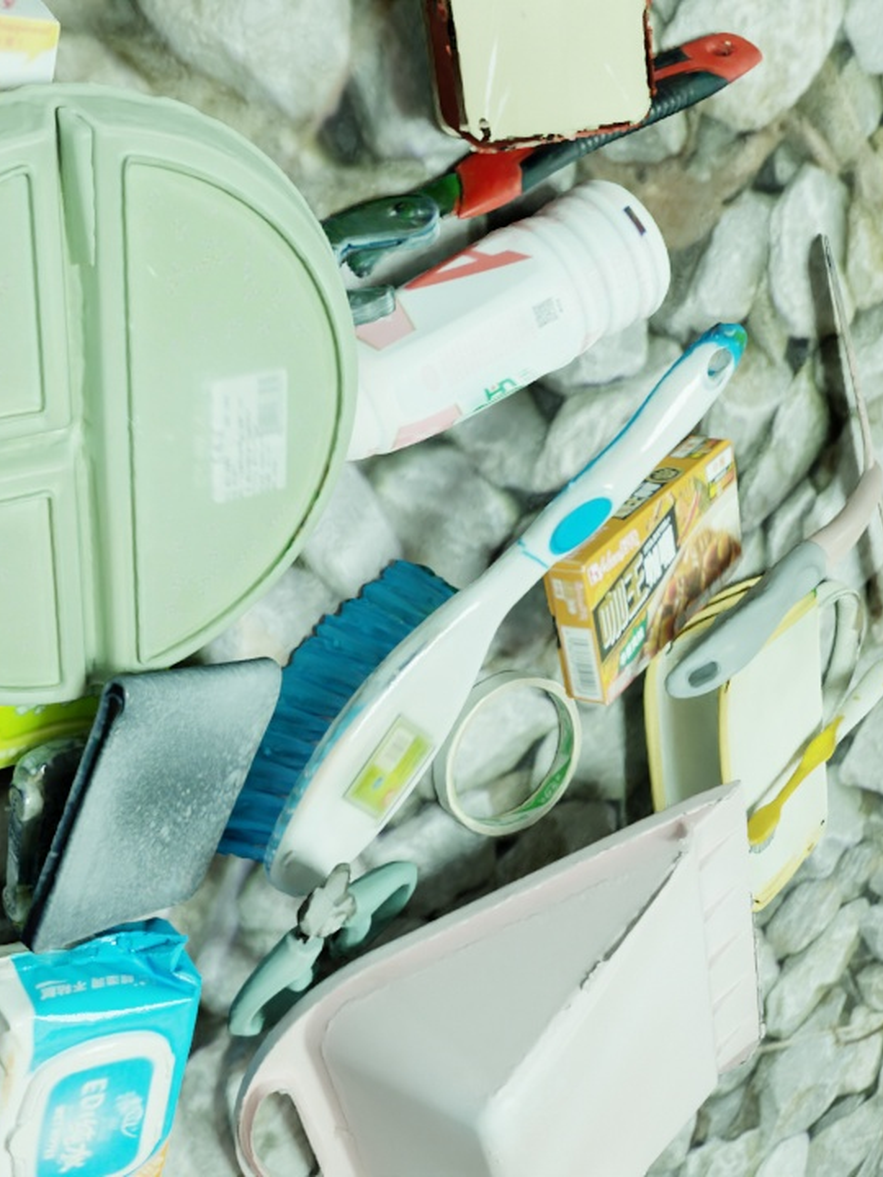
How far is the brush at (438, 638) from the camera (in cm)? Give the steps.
Edges: (736, 325), (226, 853)
Real size across the line of sight: about 32.3 cm
Size in the image = sqrt((736 - 226)^2 + (853 - 325)^2) = 734 px
Focal length: about 1500 px
Depth = focal length * real size / size in the image = 1500 * 32.3 / 734 = 66.0 cm
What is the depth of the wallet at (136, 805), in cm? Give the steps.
Edges: (276, 663), (31, 949)
Real size across the line of sight: about 15.1 cm
Size in the image = sqrt((276 - 31)^2 + (949 - 663)^2) = 377 px
Depth = focal length * real size / size in the image = 1500 * 15.1 / 377 = 60.1 cm
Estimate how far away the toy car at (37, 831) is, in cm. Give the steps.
Edges: (76, 737), (15, 927)
Real size across the line of sight: about 8.1 cm
Size in the image = sqrt((76 - 15)^2 + (927 - 737)^2) = 200 px
Depth = focal length * real size / size in the image = 1500 * 8.1 / 200 = 60.8 cm
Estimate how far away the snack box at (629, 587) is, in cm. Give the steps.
Edges: (559, 653), (737, 475)
Real size across the line of sight: about 12.5 cm
Size in the image = sqrt((737 - 559)^2 + (653 - 475)^2) = 252 px
Depth = focal length * real size / size in the image = 1500 * 12.5 / 252 = 74.4 cm
